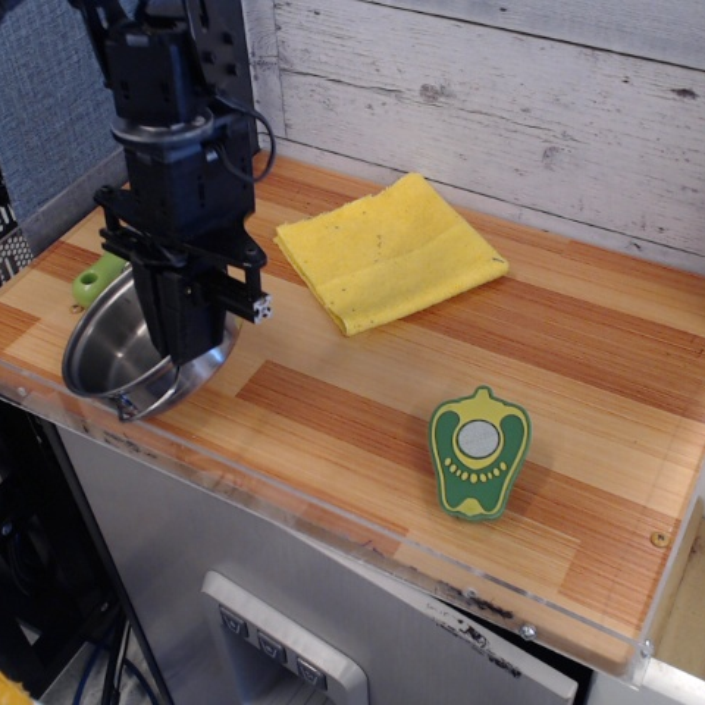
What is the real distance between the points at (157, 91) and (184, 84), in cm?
1.0
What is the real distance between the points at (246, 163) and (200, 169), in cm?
2.5
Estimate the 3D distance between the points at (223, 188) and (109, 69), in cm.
6.3
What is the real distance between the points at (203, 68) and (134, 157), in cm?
4.8
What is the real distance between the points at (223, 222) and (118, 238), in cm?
5.9
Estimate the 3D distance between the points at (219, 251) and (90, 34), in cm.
9.2
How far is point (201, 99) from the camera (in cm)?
35.5
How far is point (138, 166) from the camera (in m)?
0.357
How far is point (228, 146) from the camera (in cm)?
36.6
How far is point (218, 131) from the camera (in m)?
0.359
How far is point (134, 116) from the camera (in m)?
0.342
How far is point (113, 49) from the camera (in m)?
0.329
